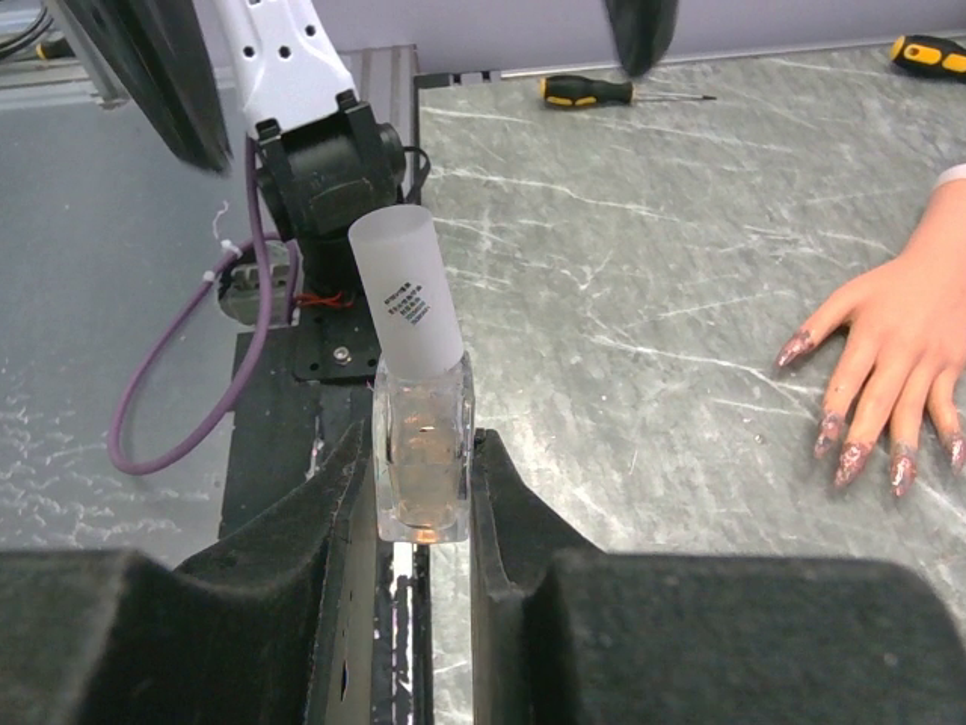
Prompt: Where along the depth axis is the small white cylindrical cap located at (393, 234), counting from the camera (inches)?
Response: 4.4 inches

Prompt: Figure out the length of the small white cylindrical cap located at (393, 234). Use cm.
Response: 3.2 centimeters

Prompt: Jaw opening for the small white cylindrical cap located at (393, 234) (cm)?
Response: 1.5 centimeters

